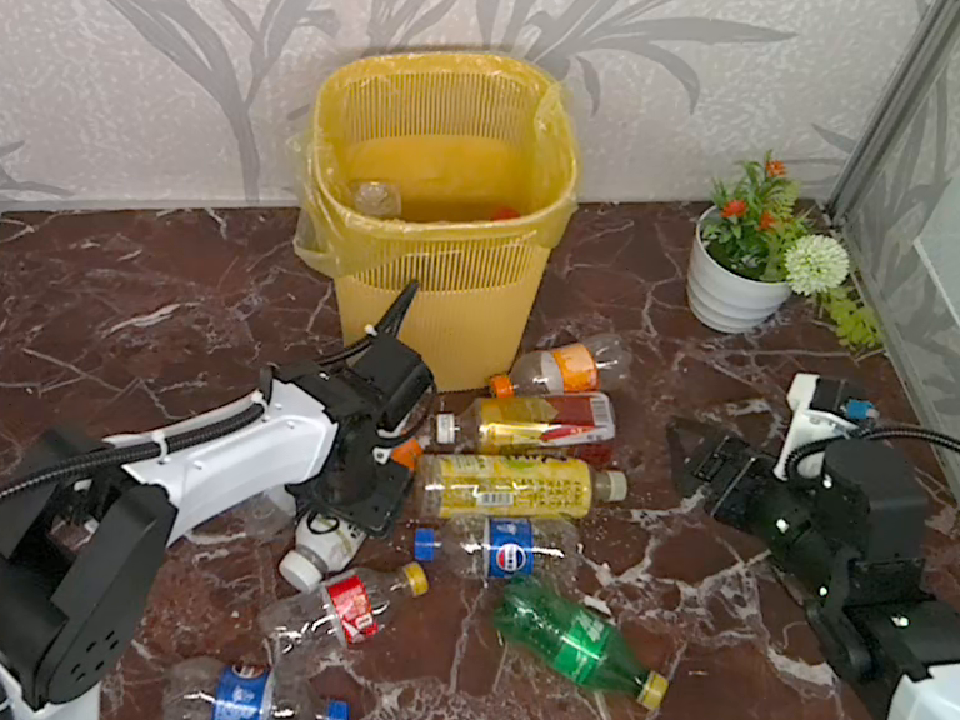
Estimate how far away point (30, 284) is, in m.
1.155
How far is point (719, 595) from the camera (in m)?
0.901
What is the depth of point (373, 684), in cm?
84.6
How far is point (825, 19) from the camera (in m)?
1.061
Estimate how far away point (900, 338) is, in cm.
114.5
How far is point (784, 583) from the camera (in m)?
0.725
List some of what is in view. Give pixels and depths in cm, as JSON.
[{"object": "Pepsi bottle", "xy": [488, 546], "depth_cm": 87.1}, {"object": "green plastic bottle", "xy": [581, 641], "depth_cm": 81.2}, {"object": "potted artificial flower plant", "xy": [760, 243], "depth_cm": 100.0}]
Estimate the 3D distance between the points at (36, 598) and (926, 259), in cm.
87.1
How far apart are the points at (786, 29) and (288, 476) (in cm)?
82.2
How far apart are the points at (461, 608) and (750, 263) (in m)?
0.513
